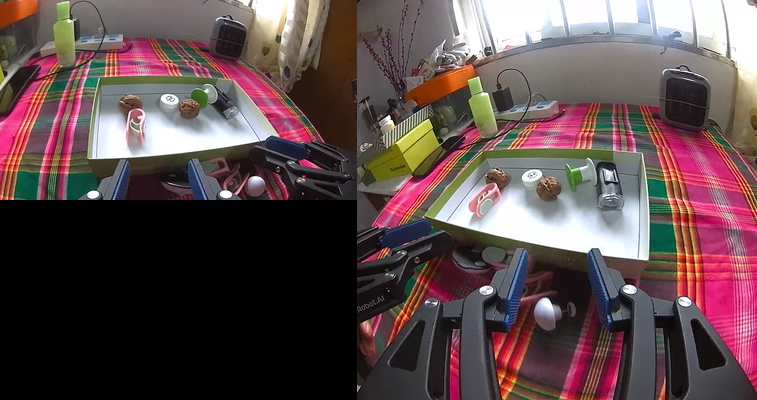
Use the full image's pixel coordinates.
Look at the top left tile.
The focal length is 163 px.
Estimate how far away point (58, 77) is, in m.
0.282
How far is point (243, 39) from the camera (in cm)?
40.8
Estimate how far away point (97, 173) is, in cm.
14.9
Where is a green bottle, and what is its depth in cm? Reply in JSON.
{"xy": [64, 35], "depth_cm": 26.8}
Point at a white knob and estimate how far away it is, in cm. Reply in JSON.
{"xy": [254, 185], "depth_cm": 14.8}
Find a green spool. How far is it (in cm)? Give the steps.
Location: (203, 94)
Edges: (193, 90), (207, 105)
Span in the image = sqrt((207 - 193)**2 + (105 - 90)**2) = 21 px
Actual span ~ 3.2 cm
Depth = focal length * actual span / span in the image = 163 * 3.2 / 21 = 24.8 cm
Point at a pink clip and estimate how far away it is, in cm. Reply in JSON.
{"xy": [136, 125], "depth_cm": 19.7}
